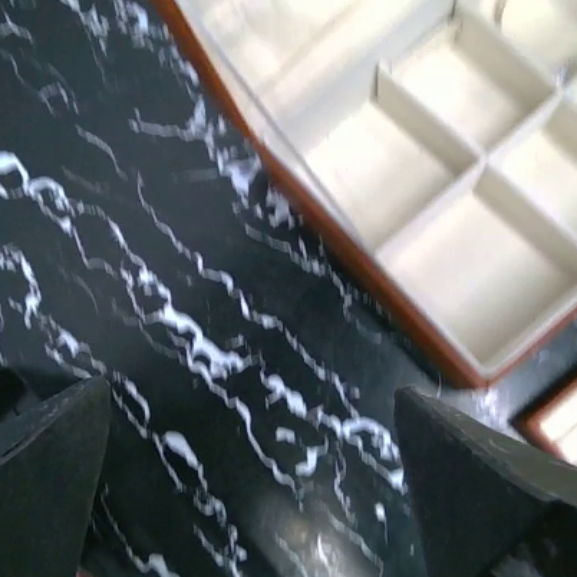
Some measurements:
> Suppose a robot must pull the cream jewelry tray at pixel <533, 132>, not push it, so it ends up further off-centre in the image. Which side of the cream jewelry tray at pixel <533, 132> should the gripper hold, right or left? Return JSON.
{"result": "right"}
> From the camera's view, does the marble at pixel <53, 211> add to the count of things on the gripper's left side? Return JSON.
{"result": "yes"}
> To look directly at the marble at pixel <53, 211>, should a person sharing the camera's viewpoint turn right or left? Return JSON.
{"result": "left"}
